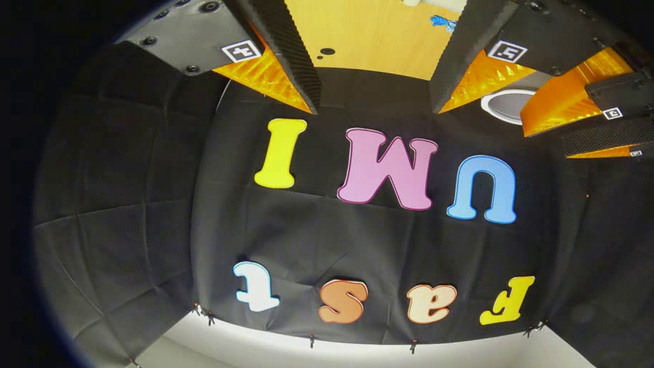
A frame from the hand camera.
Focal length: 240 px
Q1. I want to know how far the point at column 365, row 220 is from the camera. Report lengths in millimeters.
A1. The camera is 918 millimeters from the point at column 365, row 220.

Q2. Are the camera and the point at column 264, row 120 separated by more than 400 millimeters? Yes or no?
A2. yes

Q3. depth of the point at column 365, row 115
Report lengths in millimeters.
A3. The point at column 365, row 115 sits about 922 millimeters away.

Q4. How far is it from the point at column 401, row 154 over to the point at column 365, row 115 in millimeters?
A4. The distance is about 242 millimeters.

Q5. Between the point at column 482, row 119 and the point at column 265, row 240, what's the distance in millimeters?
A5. Best guess: 1171 millimeters.

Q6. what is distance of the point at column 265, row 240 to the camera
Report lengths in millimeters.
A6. That's 988 millimeters.

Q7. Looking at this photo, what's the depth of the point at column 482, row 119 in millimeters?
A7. Close to 842 millimeters.

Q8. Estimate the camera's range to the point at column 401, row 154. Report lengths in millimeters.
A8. 900 millimeters or so.

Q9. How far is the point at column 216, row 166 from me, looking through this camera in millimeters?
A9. Somewhere near 1003 millimeters.

